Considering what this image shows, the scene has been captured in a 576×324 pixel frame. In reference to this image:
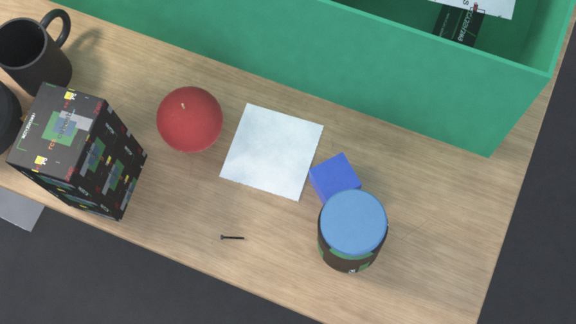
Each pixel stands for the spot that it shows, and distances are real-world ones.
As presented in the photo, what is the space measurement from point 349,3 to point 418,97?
0.673 ft

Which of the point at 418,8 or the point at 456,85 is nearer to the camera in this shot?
the point at 456,85

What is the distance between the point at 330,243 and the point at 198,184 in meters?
0.210

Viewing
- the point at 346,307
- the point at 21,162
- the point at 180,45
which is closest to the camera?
the point at 21,162

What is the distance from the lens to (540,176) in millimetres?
1724

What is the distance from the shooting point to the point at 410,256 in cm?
75.2

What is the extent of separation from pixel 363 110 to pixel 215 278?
985mm

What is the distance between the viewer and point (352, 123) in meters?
0.805

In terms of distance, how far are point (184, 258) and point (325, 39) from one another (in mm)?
296

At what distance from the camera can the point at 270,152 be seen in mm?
795

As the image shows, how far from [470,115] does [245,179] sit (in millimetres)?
266

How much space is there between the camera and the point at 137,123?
0.816 metres

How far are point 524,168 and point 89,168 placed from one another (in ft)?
1.602

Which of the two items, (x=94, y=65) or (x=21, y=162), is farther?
(x=94, y=65)

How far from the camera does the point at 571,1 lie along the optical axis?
23.51 inches

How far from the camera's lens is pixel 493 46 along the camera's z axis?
825mm

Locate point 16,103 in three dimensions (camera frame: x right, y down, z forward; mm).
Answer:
(-331, -72, 811)

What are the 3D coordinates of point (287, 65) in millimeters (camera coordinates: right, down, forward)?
(0, -111, 767)

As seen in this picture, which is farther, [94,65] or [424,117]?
[94,65]

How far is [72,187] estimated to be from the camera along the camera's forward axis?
64.0 cm

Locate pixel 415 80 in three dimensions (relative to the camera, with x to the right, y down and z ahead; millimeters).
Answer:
(130, -83, 677)

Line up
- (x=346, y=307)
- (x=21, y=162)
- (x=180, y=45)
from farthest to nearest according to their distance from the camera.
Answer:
(x=180, y=45)
(x=346, y=307)
(x=21, y=162)

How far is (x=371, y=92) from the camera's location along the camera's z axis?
74.5 centimetres
